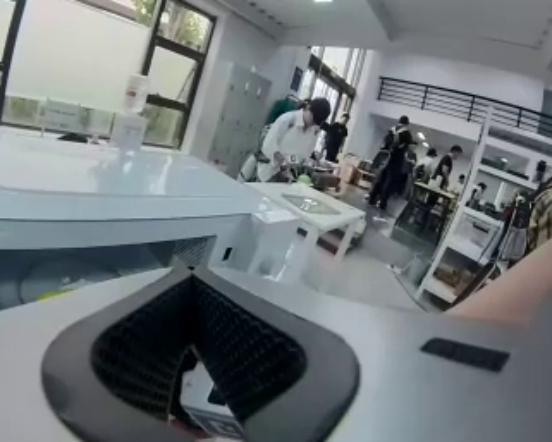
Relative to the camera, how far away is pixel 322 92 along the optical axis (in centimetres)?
557.2

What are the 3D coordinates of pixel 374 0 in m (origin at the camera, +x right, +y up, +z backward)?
(1.243, 2.198, -2.221)

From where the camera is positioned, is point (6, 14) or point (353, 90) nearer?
point (6, 14)

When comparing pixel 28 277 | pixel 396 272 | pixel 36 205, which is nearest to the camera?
pixel 36 205

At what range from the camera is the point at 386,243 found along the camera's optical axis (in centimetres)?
346.6

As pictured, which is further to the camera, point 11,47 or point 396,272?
point 396,272

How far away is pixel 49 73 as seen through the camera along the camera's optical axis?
1.807 m

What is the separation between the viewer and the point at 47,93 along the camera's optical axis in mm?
1915

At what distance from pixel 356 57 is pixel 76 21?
21.484 feet

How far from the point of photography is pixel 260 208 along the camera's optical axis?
0.401 m

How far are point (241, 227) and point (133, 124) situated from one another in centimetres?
269.7

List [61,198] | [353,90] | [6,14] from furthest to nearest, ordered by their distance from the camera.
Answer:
[353,90], [6,14], [61,198]

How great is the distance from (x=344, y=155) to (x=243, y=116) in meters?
4.400

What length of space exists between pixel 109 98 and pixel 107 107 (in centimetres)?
11.9

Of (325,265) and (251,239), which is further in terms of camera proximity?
(325,265)

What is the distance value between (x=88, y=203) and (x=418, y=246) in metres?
3.797

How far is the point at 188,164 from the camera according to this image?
48.7cm

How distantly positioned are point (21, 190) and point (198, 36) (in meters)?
3.976

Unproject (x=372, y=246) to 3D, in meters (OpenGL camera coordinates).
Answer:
(1.236, -0.355, -3.571)

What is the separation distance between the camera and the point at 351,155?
724.5cm

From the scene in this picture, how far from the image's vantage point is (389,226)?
3.955 meters

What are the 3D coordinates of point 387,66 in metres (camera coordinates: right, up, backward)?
(3.459, 4.087, -6.704)

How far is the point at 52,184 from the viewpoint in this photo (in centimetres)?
20.8
